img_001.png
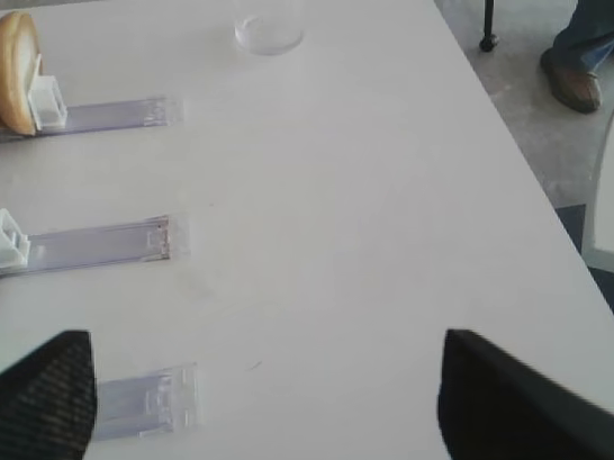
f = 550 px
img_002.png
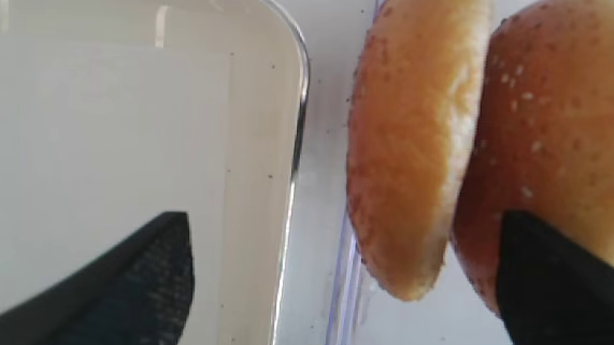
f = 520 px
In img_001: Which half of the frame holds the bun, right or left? Left.
